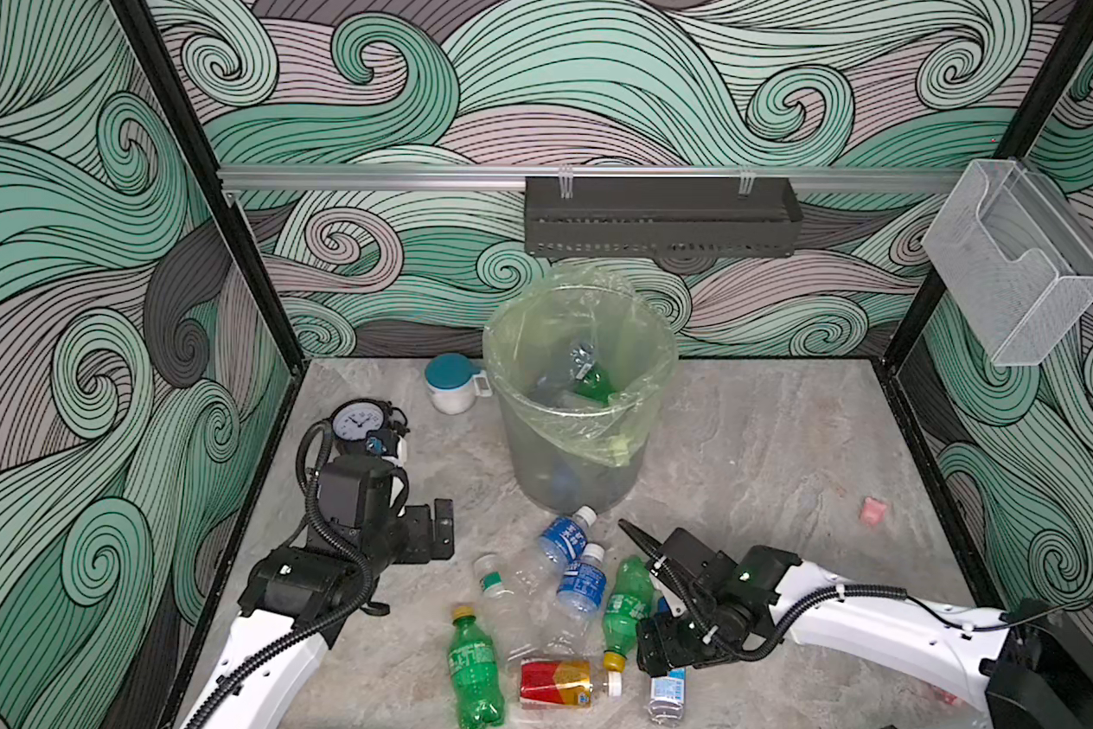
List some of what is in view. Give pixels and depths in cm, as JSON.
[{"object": "mesh bin with green bag", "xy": [585, 457], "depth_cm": 84.5}, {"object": "teal lid white jar", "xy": [454, 384], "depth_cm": 109.3}, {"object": "clear bottle green band", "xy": [512, 618], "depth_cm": 89.4}, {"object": "green Sprite bottle yellow cap", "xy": [477, 693], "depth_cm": 78.4}]
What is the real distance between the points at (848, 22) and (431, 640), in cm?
100.5
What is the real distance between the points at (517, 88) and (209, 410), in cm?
67.9
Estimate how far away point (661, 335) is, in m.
0.877
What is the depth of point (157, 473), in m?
0.870
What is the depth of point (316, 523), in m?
0.562
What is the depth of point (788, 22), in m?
0.822
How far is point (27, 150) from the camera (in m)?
0.654
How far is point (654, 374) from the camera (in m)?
0.834
